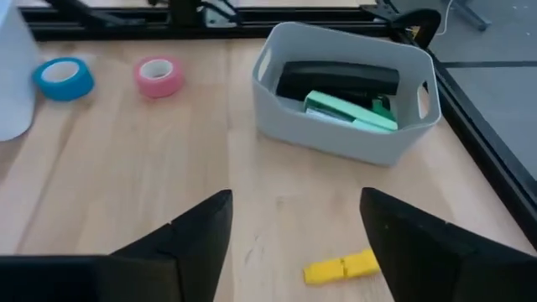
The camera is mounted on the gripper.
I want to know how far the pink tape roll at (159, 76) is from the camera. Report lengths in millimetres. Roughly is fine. The camera is 372 mm from the pink tape roll at (159, 76).
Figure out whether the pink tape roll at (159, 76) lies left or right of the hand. For the pink tape roll at (159, 76), it's left.
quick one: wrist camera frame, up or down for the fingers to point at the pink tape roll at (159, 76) Direction: up.
